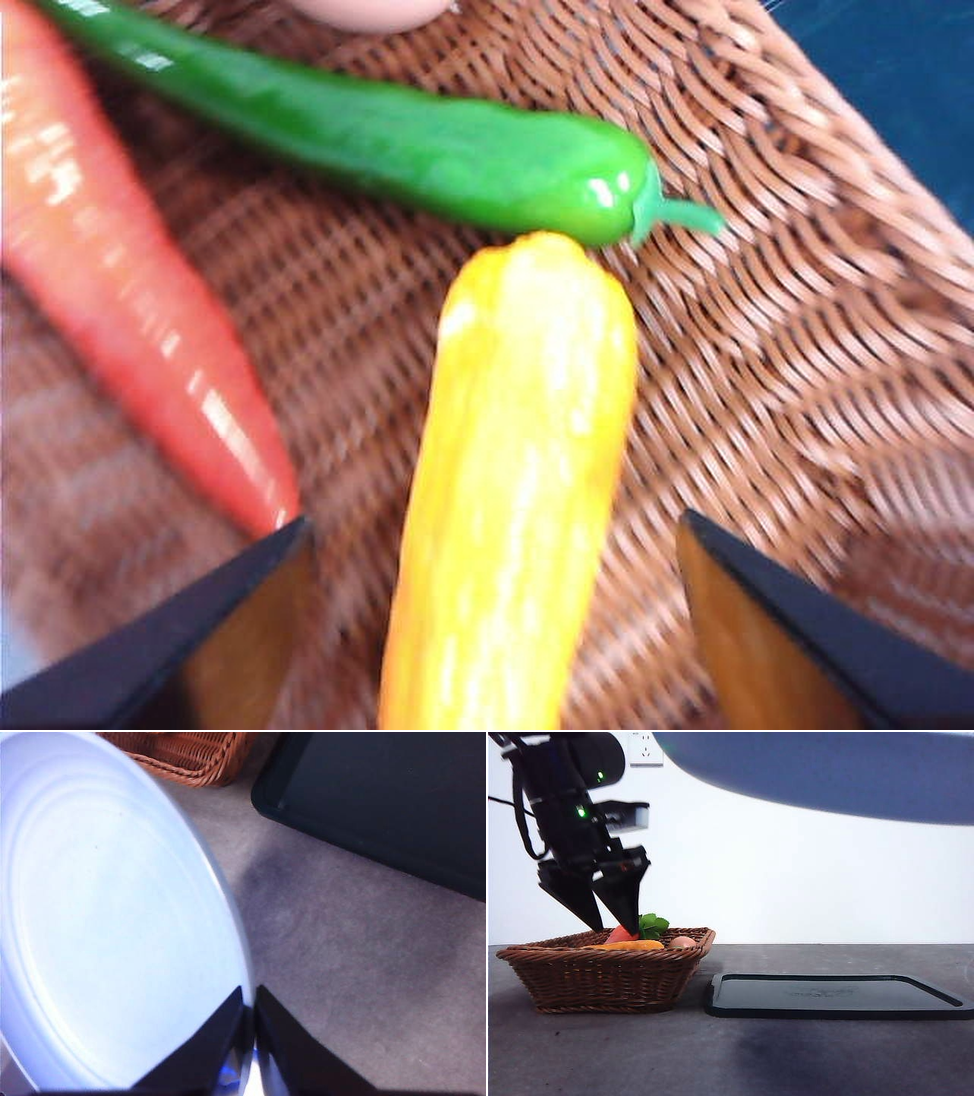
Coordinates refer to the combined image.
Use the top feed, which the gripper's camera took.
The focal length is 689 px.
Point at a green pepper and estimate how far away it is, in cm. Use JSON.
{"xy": [427, 143], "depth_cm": 17.5}
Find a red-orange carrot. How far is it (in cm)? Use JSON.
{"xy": [137, 305], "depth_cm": 16.4}
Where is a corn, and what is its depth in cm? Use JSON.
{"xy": [518, 486], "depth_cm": 14.4}
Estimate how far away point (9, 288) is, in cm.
17.1
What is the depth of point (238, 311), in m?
0.199
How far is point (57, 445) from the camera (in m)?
0.164
